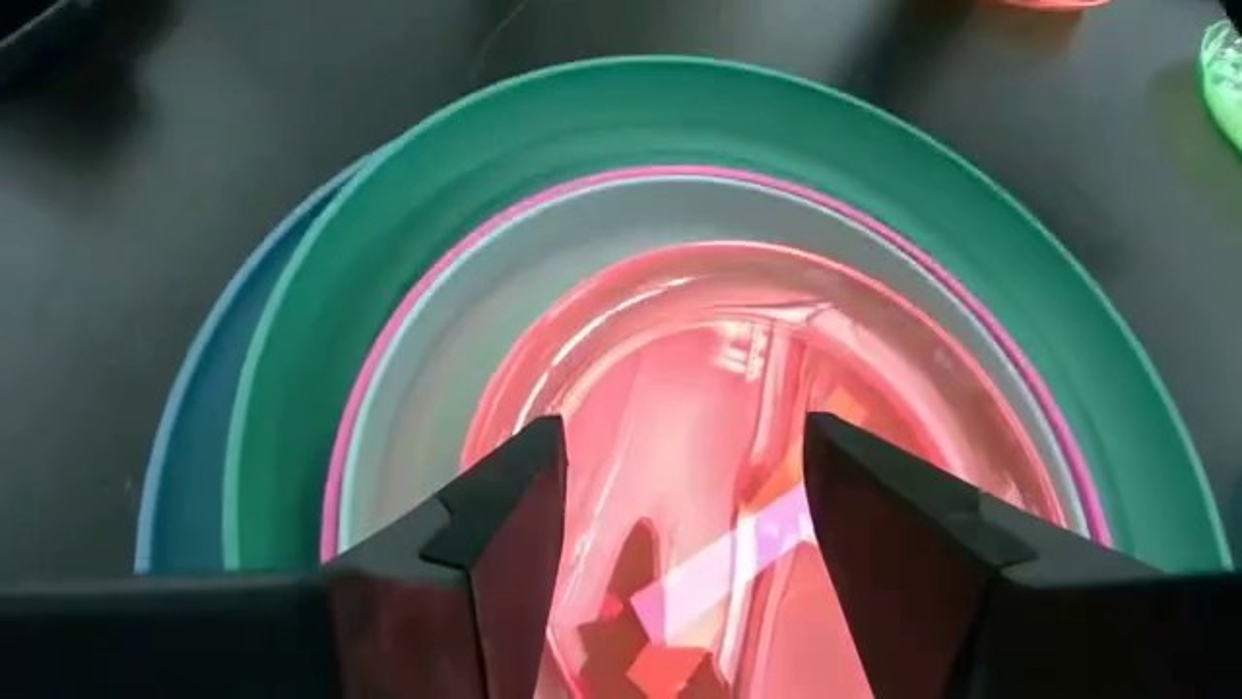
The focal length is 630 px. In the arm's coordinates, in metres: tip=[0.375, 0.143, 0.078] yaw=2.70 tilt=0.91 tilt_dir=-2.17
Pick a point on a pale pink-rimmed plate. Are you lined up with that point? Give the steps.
Pale pink-rimmed plate: pixel (418, 418)
Going straight down, the gripper lands at: (604, 560)
Gap right in the picture ≈ -0.051 m
Gap up in the picture ≈ 0.024 m
Picture right, in the arm's axes = (cos(yaw), sin(yaw)) = (cos(2.70), sin(2.70)) = (-0.904, 0.427)
Picture up, in the arm's axes = (-sin(yaw), cos(yaw)) = (-0.427, -0.904)
Move = gap right * picture right + gap up * picture up = -0.051 * (-0.904, 0.427) + 0.024 * (-0.427, -0.904) = (0.036, -0.043) m
New position = tip + move = (0.375, 0.143) + (0.036, -0.043) = (0.411, 0.100) m
Length of the move = sqrt(0.036^2 + (-0.043)^2) = 0.056 m
Lined up (within 0.02 m)? 0.056 >= 0.02, so no
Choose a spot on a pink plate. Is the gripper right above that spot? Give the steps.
Pink plate: pixel (738, 389)
Going straight down, the gripper lands at: (604, 560)
Gap right in the picture ≈ 0.035 m
Gap up in the picture ≈ 0.045 m
Picture right, in the arm's axes = (cos(yaw), sin(yaw)) = (cos(2.70), sin(2.70)) = (-0.904, 0.427)
Picture up, in the arm's axes = (-sin(yaw), cos(yaw)) = (-0.427, -0.904)
Move = gap right * picture right + gap up * picture up = 0.035 * (-0.904, 0.427) + 0.045 * (-0.427, -0.904) = (-0.051, -0.026) m
New position = tip + move = (0.375, 0.143) + (-0.051, -0.026) = (0.324, 0.117) m
Length of the move = sqrt((-0.051)^2 + (-0.026)^2) = 0.057 m
Lined up (within 0.02 m)? 0.057 >= 0.02, so no
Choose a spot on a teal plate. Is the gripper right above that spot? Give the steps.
Teal plate: pixel (641, 117)
Going straight down, the gripper lands at: (604, 560)
Gap right in the picture ≈ 0.000 m
Gap up in the picture ≈ 0.123 m
Picture right, in the arm's axes = (cos(yaw), sin(yaw)) = (cos(2.70), sin(2.70)) = (-0.904, 0.427)
Picture up, in the arm's axes = (-sin(yaw), cos(yaw)) = (-0.427, -0.904)
Move = gap right * picture right + gap up * picture up = 0.000 * (-0.904, 0.427) + 0.123 * (-0.427, -0.904) = (-0.053, -0.111) m
New position = tip + move = (0.375, 0.143) + (-0.053, -0.111) = (0.322, 0.032) m
Length of the move = sqrt((-0.053)^2 + (-0.111)^2) = 0.123 m
Lined up (within 0.02 m)? 0.123 >= 0.02, so no
